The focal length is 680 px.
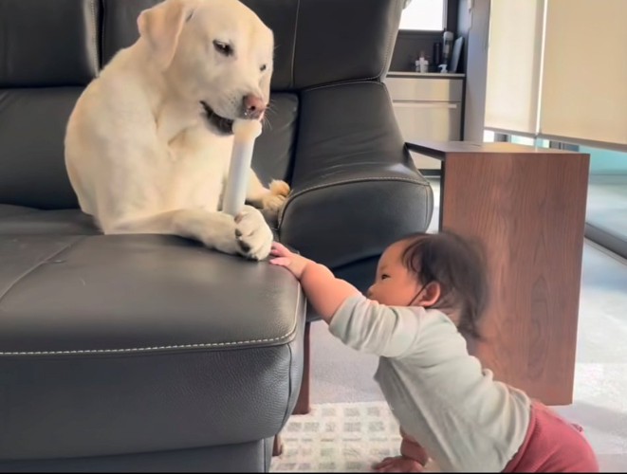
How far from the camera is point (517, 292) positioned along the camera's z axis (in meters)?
1.43

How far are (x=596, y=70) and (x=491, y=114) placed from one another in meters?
1.31

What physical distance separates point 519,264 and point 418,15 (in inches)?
158

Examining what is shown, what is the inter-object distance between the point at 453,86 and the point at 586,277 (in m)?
2.33

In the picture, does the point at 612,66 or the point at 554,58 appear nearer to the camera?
the point at 612,66

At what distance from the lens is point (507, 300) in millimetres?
1435

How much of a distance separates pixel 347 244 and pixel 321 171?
0.25 m

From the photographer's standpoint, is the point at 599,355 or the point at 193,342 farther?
the point at 599,355

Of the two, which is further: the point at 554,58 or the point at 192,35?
the point at 554,58

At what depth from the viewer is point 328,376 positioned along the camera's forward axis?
66.7 inches

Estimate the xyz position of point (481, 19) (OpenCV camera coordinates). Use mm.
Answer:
(1051, -1362, 4277)

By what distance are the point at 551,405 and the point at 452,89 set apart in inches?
135

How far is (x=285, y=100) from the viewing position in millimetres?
1863

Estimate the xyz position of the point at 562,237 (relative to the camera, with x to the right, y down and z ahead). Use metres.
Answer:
(0.51, 0.00, 1.41)

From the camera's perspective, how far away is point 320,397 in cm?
157

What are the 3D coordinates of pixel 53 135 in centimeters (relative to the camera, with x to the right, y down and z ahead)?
(-70, -28, 184)

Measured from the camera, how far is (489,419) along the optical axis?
82 centimetres

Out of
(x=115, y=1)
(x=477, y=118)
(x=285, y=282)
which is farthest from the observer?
(x=477, y=118)

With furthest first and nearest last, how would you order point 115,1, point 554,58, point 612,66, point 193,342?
1. point 554,58
2. point 612,66
3. point 115,1
4. point 193,342

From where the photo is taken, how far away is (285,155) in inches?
71.3

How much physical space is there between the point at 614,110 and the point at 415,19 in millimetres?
2579

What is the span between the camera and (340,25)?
182 cm

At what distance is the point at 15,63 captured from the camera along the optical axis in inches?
74.8
